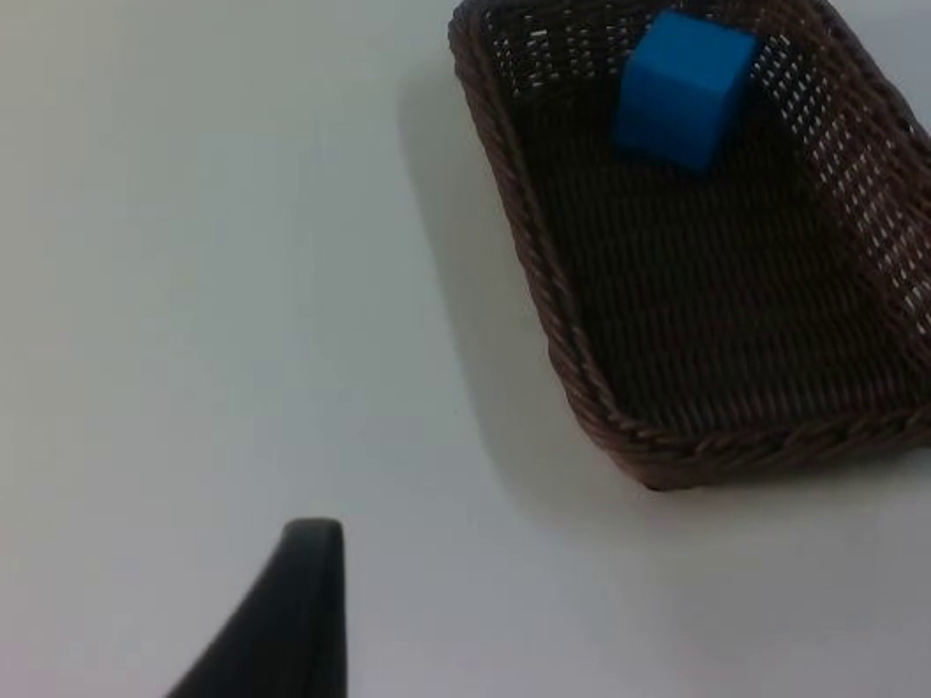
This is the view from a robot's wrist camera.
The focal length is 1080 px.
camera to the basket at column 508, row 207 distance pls 46.7 cm.
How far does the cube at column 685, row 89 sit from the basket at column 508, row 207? 11.6 cm.
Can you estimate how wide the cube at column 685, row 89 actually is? 5.9 cm.
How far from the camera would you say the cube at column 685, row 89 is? 51.3 cm.
